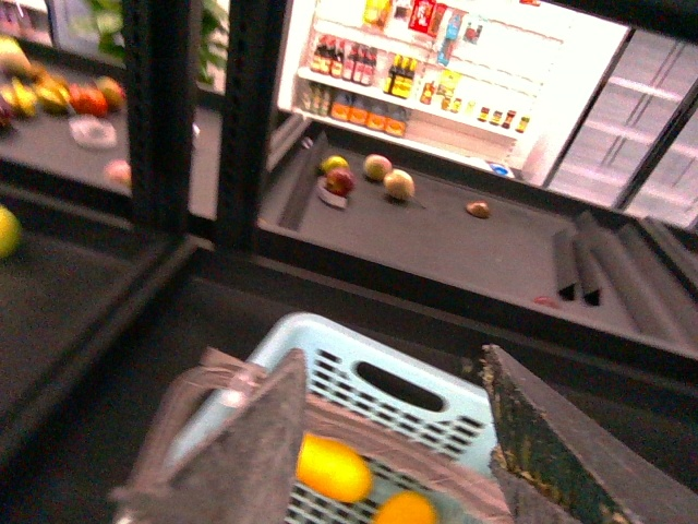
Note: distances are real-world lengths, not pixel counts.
What's the distance between pixel column 273, row 416 and pixel column 249, row 453? Answer in a sentence.
Pixel column 249, row 453 lies at a distance from pixel column 273, row 416 of about 1.1 centimetres.
Is pixel column 363, row 163 farther from the camera than pixel column 249, row 453, or is it the other way around? Answer in a sentence.
Of pixel column 363, row 163 and pixel column 249, row 453, the more remote from the camera is pixel column 363, row 163.
From the camera, how far is pixel column 140, row 119? Answer in a sentence.
Pixel column 140, row 119 appears at a camera distance of 65.1 centimetres.
Guess how far pixel column 273, row 416 is from the lens. Answer in a sentence.
Pixel column 273, row 416 lies at roughly 7.4 centimetres from the camera.
Estimate, in the real 3D scene, the distance from pixel column 363, row 163 to pixel column 140, row 119. Answer in a sentence.
The estimated distance from pixel column 140, row 119 to pixel column 363, row 163 is 88.1 centimetres.
What is the distance between pixel column 331, row 295 and pixel column 420, row 368, measured point to point? Answer in a sentence.
In the real scene, pixel column 331, row 295 and pixel column 420, row 368 are separated by 32.7 centimetres, point to point.
